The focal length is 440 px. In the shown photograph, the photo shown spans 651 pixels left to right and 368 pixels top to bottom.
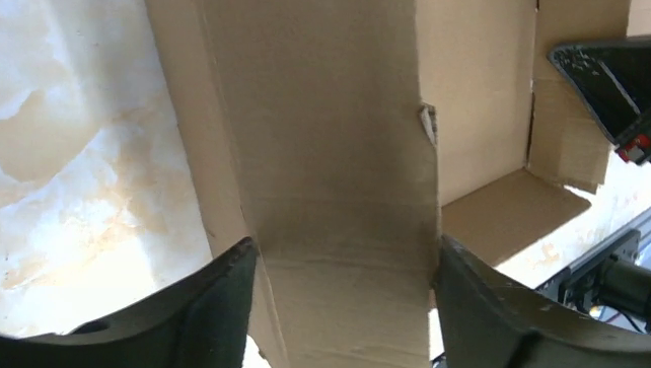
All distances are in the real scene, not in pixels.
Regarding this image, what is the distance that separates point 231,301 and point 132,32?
11.5 centimetres

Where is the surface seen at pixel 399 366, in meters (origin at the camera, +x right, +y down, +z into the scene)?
(0.025, 0.061, 0.144)

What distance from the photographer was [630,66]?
25.0 cm

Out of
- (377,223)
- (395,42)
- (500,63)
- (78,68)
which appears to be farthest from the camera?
(500,63)

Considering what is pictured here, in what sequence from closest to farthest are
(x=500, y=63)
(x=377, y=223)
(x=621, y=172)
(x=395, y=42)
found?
(x=395, y=42), (x=377, y=223), (x=500, y=63), (x=621, y=172)

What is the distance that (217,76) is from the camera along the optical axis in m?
0.12

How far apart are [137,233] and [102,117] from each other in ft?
0.17

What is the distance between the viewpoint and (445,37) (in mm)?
260

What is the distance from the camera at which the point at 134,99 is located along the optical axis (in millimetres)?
178

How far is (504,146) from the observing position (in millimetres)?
321

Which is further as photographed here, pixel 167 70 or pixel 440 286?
pixel 167 70

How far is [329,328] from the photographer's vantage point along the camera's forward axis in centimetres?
14.7

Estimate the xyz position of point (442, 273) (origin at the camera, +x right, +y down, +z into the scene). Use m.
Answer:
(0.035, 0.027, 0.130)

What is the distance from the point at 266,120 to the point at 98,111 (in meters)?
0.09

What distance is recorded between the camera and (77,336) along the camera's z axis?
7.2cm

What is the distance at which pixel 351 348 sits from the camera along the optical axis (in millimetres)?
148

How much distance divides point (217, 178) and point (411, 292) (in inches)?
3.24

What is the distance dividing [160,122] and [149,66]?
0.074 feet

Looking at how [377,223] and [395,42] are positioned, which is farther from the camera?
[377,223]

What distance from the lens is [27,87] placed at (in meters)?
0.16

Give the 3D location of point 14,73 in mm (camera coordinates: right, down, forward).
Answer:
(-106, -38, 154)

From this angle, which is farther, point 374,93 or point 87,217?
point 87,217

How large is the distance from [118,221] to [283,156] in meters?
0.10
